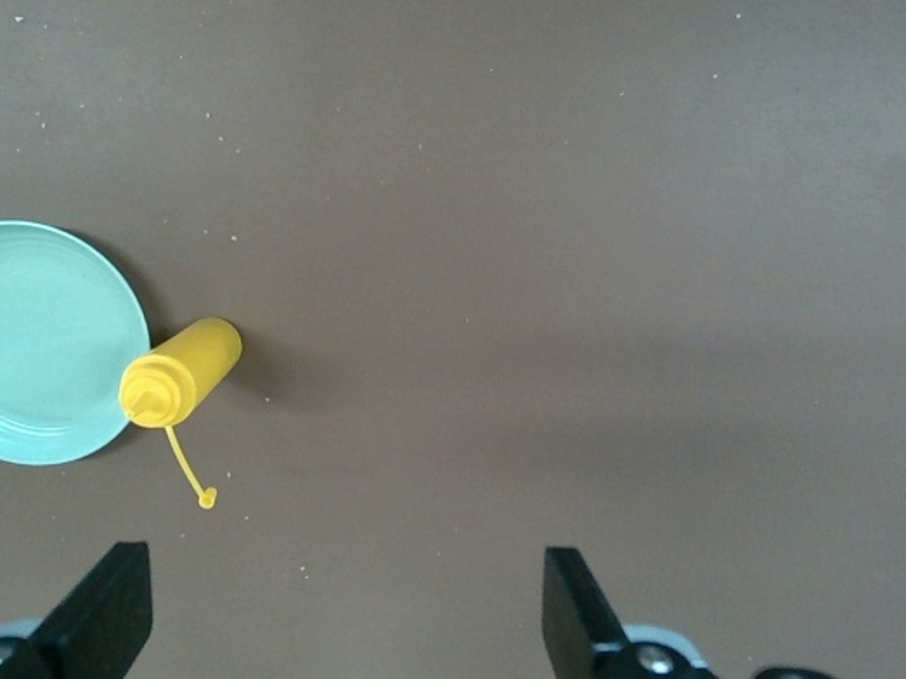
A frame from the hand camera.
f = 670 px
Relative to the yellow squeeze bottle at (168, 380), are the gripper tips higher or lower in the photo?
Lower.

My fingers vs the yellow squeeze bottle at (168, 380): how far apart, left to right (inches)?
Left by 5.0 inches.

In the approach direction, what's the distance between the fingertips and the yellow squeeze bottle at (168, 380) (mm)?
245 millimetres.

